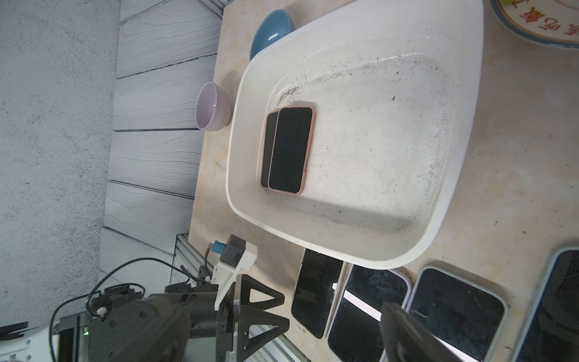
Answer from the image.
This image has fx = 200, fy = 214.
Break down the path from the hand to the white storage box near 463,125 into its three gripper-frame parts. Use mm. Number only. Count left and down and forward as positive. [-142, -57, +106]
Can you tell me the distance from the gripper's fingers to the pink-cased phone near 289,148? Use mm. Number only. 311
